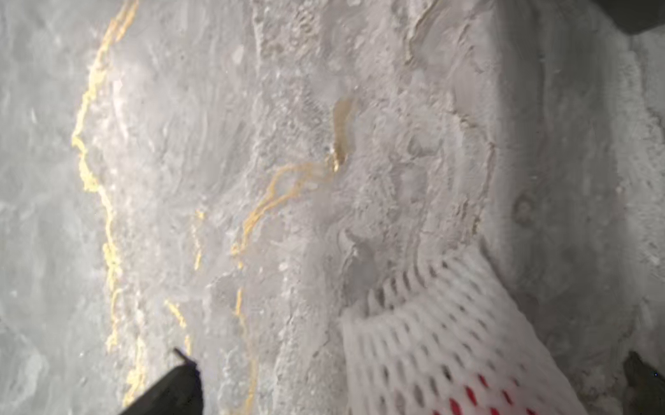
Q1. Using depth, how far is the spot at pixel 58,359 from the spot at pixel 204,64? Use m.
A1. 0.113 m

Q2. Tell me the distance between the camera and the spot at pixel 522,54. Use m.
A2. 0.180 m

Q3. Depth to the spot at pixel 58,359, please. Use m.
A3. 0.184 m

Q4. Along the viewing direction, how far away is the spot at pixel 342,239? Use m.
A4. 0.185 m

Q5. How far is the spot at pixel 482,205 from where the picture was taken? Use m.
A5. 0.187 m

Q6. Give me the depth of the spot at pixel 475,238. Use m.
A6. 0.189 m

